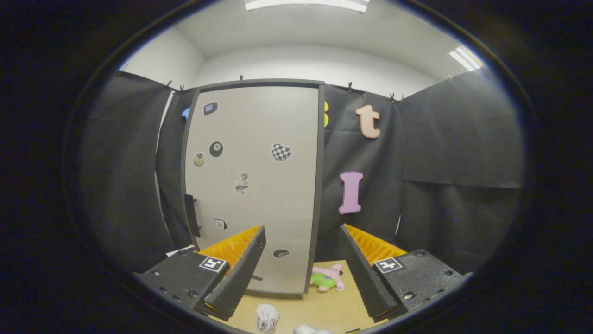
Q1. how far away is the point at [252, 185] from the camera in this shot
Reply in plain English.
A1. The range from the camera to the point at [252, 185] is 0.353 m.

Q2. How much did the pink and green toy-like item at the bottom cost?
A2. Can't tell from the photo.

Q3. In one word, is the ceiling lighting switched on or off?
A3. On

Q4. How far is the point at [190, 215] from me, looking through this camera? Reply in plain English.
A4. In camera coordinates, the point at [190, 215] has a depth of 0.327 m.

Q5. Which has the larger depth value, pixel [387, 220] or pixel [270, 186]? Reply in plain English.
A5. Of the pair pixel [387, 220] and pixel [270, 186], the one farther out is pixel [387, 220].

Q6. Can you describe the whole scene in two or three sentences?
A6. A wide fisheye view shows a tall pale panel with a dark frame and several stickers on it, standing in front of black curtains. Large colourful letter shapes hang on the curtain to the right, and a few small items lie on a light wooden surface below. Two gripper fingers with orange parts reach in from the bottom of the image.

